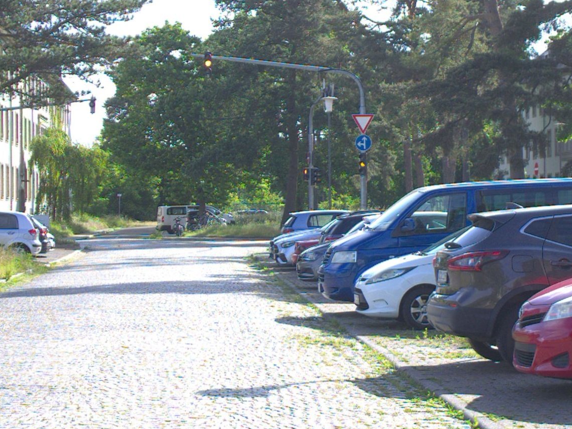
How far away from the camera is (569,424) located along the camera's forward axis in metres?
12.8

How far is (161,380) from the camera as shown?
15199mm

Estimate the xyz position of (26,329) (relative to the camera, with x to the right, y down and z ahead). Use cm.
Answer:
(-340, 149, 2255)

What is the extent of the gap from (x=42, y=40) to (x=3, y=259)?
31929 millimetres

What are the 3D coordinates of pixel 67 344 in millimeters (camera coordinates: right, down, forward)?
(-2492, 1469, 19600)

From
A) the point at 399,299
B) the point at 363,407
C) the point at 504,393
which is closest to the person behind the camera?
the point at 363,407

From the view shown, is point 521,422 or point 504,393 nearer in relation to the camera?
point 521,422

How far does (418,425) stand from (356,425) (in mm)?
609

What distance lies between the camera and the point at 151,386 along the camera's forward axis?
14654 millimetres

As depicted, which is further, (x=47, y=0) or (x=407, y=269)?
(x=47, y=0)

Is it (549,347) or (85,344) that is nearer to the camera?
(549,347)

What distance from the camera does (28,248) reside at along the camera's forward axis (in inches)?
1791

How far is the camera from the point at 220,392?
1432 centimetres

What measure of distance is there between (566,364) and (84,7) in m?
56.9

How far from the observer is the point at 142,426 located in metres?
12.3

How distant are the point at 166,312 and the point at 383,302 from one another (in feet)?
13.8

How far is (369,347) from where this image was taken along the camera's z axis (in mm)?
20153

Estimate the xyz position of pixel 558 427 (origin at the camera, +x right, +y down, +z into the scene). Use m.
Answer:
(2.00, 1.55, 12.69)

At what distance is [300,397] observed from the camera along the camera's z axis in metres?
14.1

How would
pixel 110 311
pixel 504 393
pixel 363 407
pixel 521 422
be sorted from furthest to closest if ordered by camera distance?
1. pixel 110 311
2. pixel 504 393
3. pixel 363 407
4. pixel 521 422

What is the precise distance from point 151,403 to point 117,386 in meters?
1.19

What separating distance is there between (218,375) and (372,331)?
7346mm

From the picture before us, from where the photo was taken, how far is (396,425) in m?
12.7
